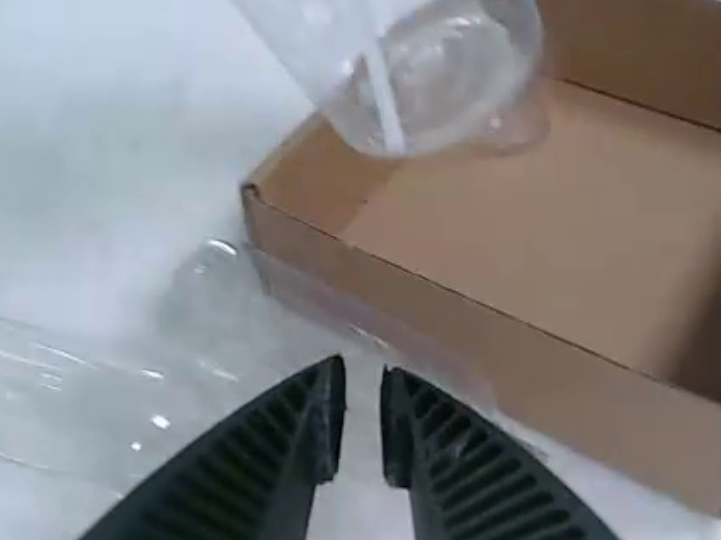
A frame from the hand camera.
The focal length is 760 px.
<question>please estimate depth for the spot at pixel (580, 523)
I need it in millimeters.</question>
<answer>91 millimeters.</answer>
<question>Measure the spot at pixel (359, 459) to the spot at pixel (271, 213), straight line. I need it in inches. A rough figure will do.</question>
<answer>3 inches.</answer>
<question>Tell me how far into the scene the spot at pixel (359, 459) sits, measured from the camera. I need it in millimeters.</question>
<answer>221 millimeters.</answer>
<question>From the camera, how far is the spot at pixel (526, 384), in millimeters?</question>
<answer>209 millimeters.</answer>
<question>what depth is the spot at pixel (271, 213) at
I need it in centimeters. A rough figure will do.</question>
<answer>22 centimeters.</answer>
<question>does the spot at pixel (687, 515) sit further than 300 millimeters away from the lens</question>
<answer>No.</answer>
